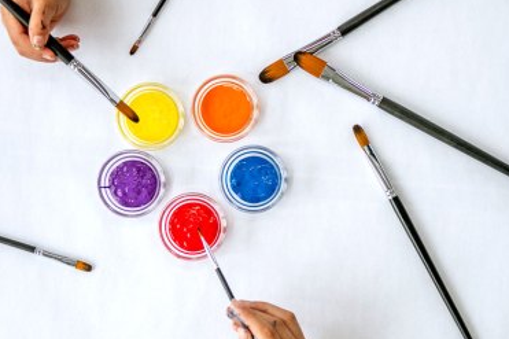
(1) What distance is the purple paint pot at (x=131, y=183) from the camera at?
A) 17.3 cm
B) 65.1 cm
C) 33.6 cm
Solution: B) 65.1 cm
(2) How far into the scene is the paintbrush at (x=436, y=132), counting from the camera?
A) 109.4 cm
B) 37.1 cm
C) 187.8 cm
D) 63.8 cm
Solution: D) 63.8 cm
(3) How far away does the orange paint pot at (x=225, y=109) sit from the point where this was shot?
A) 126.4 cm
B) 65.4 cm
Solution: B) 65.4 cm
